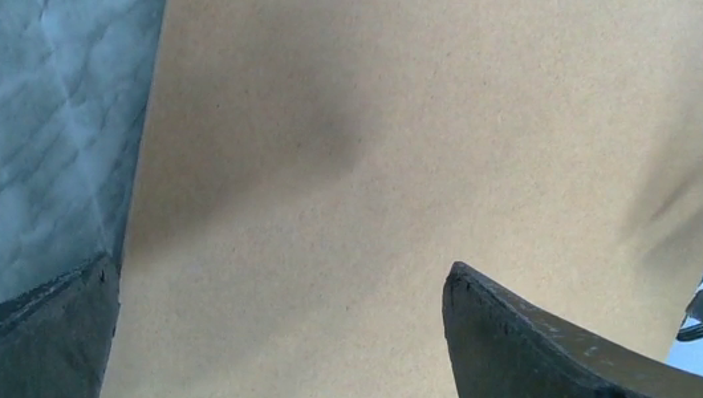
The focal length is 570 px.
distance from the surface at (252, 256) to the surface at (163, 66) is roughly 2.4 in
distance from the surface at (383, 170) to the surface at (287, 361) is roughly 2.8 in
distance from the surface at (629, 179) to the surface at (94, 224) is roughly 8.7 in
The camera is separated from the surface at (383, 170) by 7.3 in.
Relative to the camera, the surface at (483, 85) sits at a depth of 7.8 in.
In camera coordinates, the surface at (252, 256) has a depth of 6.7 in.
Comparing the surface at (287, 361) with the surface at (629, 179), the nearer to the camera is the surface at (287, 361).
